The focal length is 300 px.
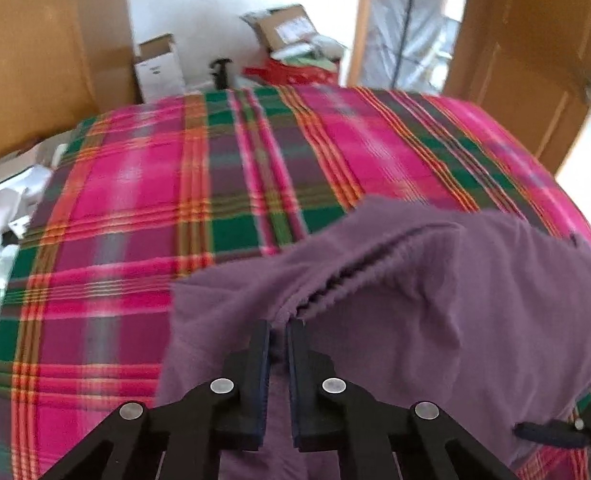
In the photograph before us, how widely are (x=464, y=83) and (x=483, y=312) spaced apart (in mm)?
1891

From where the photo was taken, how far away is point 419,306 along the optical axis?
16.4 centimetres

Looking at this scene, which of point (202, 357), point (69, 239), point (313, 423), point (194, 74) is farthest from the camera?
point (194, 74)

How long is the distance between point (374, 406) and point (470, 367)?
0.418 ft

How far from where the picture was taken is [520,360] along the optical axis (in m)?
0.15

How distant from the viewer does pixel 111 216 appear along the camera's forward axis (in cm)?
23.4

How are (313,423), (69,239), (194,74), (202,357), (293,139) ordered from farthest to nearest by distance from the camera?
(194,74) > (293,139) > (69,239) > (202,357) > (313,423)

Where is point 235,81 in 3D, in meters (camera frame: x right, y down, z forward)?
(-0.247, -0.673, 1.106)

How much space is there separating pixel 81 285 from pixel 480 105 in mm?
1945

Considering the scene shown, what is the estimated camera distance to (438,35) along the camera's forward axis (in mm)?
1283

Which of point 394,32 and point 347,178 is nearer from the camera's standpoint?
point 347,178

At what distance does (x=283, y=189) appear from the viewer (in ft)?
0.87

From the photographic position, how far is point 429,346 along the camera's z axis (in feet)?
0.50

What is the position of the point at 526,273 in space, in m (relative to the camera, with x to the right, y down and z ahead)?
(0.190, 0.025, 0.187)

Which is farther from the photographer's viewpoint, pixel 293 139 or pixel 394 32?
pixel 394 32

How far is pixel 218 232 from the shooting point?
0.752ft

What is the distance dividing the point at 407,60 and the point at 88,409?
74.90 inches

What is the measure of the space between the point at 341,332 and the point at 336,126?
273 millimetres

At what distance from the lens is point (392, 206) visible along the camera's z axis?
0.22 metres

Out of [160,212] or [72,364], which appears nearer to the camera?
[72,364]

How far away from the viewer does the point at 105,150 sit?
30.4 cm

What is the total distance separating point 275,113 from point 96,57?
0.66 meters

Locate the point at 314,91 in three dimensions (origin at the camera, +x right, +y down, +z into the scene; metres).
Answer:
(0.032, -0.232, 0.422)
